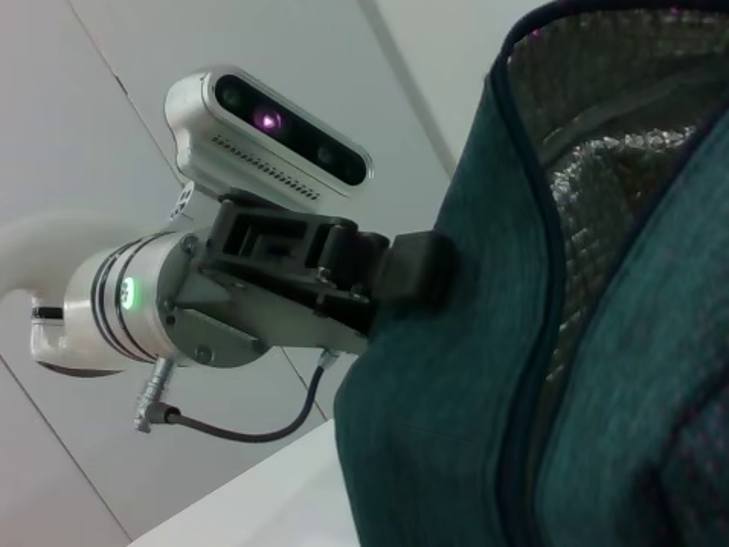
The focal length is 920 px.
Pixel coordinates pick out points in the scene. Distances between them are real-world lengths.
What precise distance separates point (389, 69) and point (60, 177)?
1.629ft

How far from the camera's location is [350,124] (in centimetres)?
137.2

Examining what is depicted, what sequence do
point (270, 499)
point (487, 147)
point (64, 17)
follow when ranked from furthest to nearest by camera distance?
point (64, 17), point (270, 499), point (487, 147)

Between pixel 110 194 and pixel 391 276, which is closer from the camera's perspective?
pixel 391 276

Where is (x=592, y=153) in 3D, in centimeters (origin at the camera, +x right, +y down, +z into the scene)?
(5.4, -2.8, 21.9)

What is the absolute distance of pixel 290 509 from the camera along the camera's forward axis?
2.083 ft

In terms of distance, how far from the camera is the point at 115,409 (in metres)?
1.39

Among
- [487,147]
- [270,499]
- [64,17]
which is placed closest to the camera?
[487,147]

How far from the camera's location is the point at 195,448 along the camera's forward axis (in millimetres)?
1423

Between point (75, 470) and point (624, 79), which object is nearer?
point (624, 79)

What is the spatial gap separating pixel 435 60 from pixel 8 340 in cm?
72.8

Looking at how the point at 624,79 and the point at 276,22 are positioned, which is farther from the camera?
the point at 276,22

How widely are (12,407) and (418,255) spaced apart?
4.196ft

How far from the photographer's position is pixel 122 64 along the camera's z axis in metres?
1.32

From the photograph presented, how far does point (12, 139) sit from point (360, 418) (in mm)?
1217

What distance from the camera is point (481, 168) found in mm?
210

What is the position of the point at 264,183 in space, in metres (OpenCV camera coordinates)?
(-0.041, -0.037, 0.386)

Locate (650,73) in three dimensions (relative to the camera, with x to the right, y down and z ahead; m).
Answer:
(0.068, -0.047, 0.220)

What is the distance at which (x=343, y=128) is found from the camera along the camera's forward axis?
1.37 m

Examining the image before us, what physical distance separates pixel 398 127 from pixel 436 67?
16.4cm

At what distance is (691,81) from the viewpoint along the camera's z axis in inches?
8.69

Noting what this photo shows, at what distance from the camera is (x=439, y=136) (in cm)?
137.0

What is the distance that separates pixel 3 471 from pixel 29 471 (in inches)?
1.42
